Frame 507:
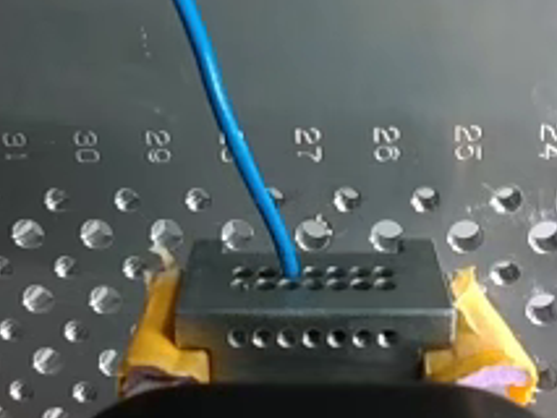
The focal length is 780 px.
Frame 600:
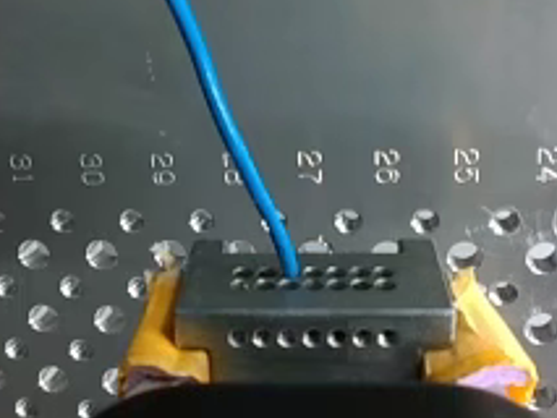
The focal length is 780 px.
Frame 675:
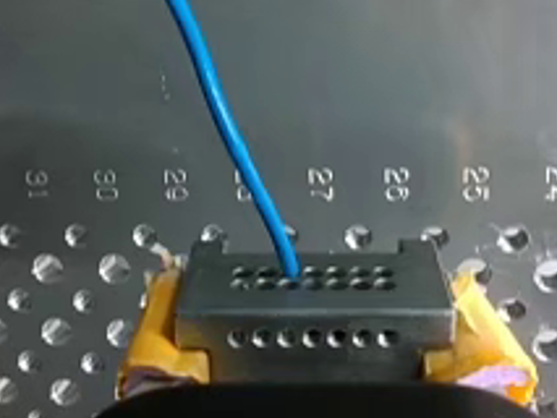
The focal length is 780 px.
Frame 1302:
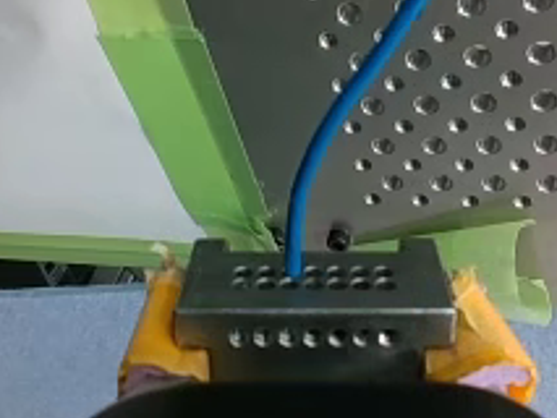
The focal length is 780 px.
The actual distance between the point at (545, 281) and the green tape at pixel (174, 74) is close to 7.1 in.
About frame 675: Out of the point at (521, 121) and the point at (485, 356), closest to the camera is the point at (485, 356).
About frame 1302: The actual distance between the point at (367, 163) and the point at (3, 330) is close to 10.0 in.
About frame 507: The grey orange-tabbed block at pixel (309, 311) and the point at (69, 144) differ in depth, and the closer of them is the grey orange-tabbed block at pixel (309, 311).
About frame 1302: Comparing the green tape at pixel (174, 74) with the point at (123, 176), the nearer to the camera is the green tape at pixel (174, 74).
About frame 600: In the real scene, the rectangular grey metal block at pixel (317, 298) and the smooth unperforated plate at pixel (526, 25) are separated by 4.1 in, point to point.
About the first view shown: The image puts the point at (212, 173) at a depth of 8.2 in.
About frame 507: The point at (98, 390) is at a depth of 9.3 in.
